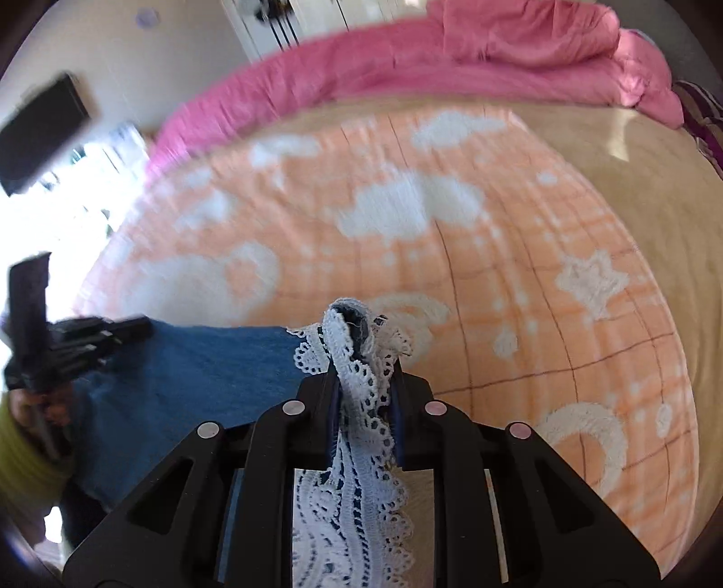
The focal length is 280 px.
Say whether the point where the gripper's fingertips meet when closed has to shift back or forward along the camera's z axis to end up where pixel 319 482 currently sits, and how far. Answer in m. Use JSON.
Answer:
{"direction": "back", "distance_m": 0.037}

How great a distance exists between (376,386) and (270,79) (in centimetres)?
80.5

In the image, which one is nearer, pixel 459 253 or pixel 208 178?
pixel 459 253

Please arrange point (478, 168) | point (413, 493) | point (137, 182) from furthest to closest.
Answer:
point (137, 182), point (478, 168), point (413, 493)

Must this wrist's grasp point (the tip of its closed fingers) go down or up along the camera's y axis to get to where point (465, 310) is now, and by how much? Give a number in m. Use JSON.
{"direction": "up", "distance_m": 0.022}

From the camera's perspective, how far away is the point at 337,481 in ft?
0.291

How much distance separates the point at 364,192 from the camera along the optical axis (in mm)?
288

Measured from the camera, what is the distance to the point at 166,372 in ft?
0.572

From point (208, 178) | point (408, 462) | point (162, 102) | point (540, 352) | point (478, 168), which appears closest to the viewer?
point (408, 462)

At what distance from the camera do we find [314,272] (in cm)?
23.9

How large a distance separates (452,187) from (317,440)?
25.3 cm

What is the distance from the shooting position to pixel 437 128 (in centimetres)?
33.8

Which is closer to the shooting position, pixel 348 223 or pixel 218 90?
pixel 348 223

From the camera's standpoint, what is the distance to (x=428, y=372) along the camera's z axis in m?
0.159

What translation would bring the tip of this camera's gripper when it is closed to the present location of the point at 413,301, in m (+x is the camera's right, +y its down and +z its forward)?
(0.035, -0.027, 0.063)

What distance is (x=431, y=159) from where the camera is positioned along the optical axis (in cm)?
29.4

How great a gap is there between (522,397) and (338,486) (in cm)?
11.0

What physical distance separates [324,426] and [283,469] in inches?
0.79

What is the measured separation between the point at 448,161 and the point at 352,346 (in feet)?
0.871

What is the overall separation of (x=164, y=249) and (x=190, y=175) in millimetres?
311

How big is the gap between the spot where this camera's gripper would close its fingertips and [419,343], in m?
0.057

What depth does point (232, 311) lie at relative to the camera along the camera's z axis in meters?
0.241

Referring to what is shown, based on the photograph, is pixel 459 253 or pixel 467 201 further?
pixel 467 201

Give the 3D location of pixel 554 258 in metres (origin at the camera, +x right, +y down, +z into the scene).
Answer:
(0.147, -0.023, 0.174)

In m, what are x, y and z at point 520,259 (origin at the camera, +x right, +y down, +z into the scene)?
(0.118, -0.021, 0.182)

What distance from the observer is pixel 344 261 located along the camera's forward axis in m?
0.237

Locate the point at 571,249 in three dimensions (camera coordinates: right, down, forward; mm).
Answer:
(167, -30, 173)
